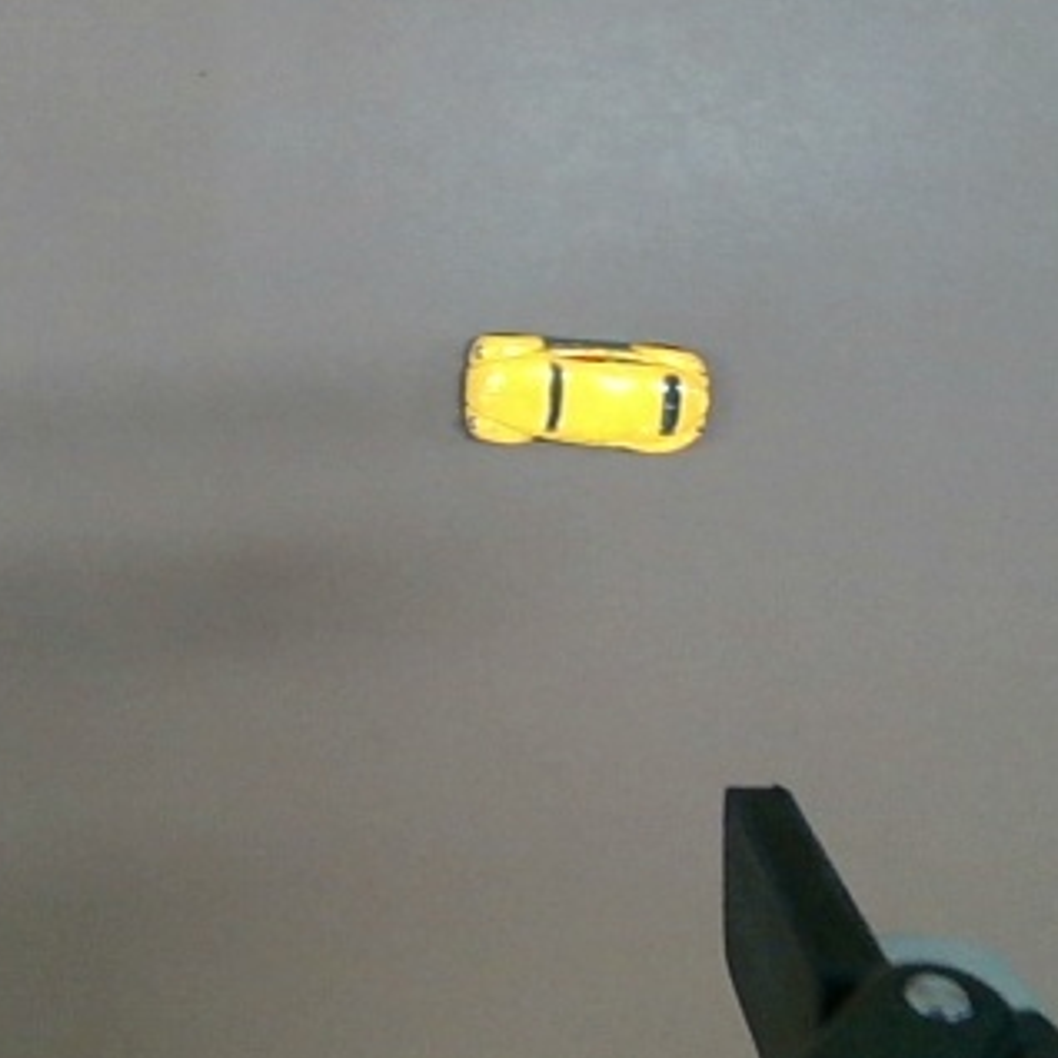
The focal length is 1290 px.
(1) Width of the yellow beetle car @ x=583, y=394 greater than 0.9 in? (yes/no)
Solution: Yes
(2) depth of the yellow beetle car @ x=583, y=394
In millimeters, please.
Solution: 543 mm
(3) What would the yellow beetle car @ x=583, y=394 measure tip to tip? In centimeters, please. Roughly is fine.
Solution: 11 cm
